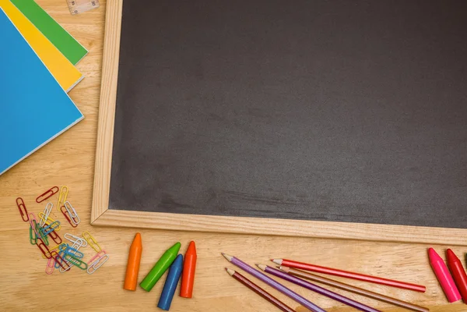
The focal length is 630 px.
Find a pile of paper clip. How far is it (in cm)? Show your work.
Position in the image: (50, 231)
Edges: (20, 197), (91, 273)
Size in pixels = √((91 - 20)² + (273 - 197)²) = 104 px
True size ≈ 11.5 cm
Distance from the camera = focal length · true size / size in pixels = 630 · 11.5 / 104 = 69.7 cm
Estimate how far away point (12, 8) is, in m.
0.73
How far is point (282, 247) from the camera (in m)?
0.72
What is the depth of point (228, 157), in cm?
71.3
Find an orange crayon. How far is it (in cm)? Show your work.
Position in the image: (133, 264)
Edges: (129, 289), (138, 233)
Size in pixels = √((138 - 129)² + (289 - 233)²) = 57 px
True size ≈ 6.2 cm
Distance from the camera = focal length · true size / size in pixels = 630 · 6.2 / 57 = 68.5 cm
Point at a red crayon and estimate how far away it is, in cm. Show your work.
Position in the image: (188, 271)
Edges: (185, 297), (192, 241)
Size in pixels = √((192 - 185)² + (297 - 241)²) = 56 px
True size ≈ 6.2 cm
Distance from the camera = focal length · true size / size in pixels = 630 · 6.2 / 56 = 69.8 cm
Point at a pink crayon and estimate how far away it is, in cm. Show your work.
Position in the image: (444, 276)
Edges: (430, 248), (456, 300)
Size in pixels = √((456 - 430)² + (300 - 248)²) = 58 px
True size ≈ 6.6 cm
Distance from the camera = focal length · true size / size in pixels = 630 · 6.6 / 58 = 71.7 cm
